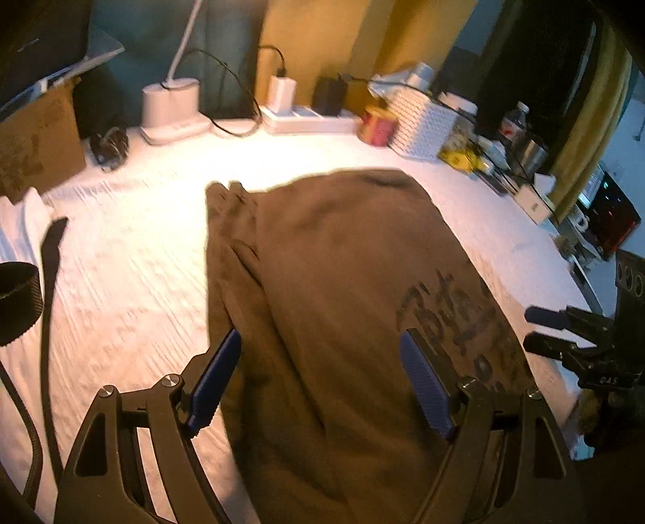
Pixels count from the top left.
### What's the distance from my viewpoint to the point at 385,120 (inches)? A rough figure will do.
Roughly 14 inches.

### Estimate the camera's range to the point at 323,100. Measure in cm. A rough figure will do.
34 centimeters from the camera.

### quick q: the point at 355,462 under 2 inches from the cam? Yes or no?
no

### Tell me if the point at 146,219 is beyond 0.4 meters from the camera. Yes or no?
no

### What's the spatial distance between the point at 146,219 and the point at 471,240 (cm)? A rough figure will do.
37 centimeters or so.

